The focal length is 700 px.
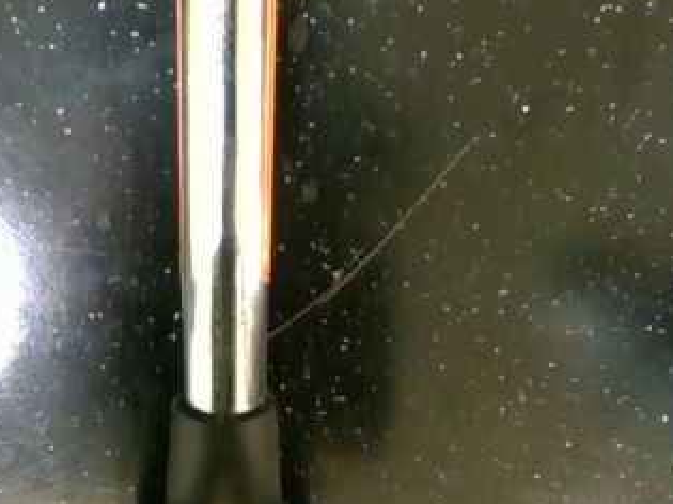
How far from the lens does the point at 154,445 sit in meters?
0.090

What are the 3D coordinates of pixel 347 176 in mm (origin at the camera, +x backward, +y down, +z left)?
(-87, -9, -1)

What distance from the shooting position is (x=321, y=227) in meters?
0.088

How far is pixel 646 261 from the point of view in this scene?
9.7 centimetres

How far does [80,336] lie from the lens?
0.279 ft

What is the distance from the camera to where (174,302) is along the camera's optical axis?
86 millimetres

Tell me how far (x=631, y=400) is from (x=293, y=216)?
53 millimetres

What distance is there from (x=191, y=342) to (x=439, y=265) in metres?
0.033

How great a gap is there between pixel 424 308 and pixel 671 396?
0.038m

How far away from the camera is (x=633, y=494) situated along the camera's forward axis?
0.346 ft

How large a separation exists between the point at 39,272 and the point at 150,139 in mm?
21

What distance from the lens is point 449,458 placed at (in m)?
0.099

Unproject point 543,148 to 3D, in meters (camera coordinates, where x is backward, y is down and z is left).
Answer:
(-0.091, -0.012, -0.024)

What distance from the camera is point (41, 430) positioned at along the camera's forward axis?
0.285 ft

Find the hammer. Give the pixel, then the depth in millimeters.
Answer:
(225,169), 78 millimeters
